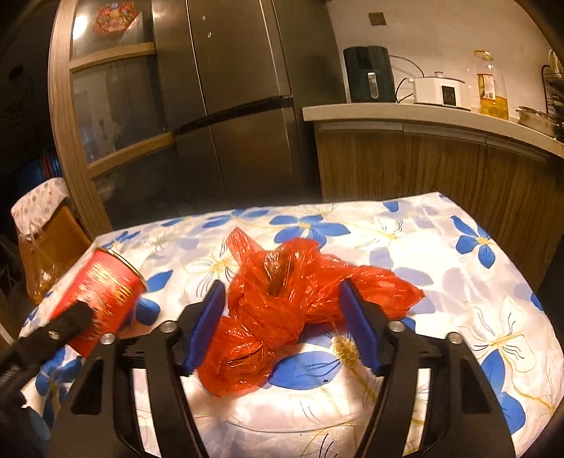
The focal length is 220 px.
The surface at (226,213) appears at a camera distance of 0.36 meters.
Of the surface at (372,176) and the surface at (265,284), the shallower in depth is the surface at (265,284).
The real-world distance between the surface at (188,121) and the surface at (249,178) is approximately 0.43 meters.
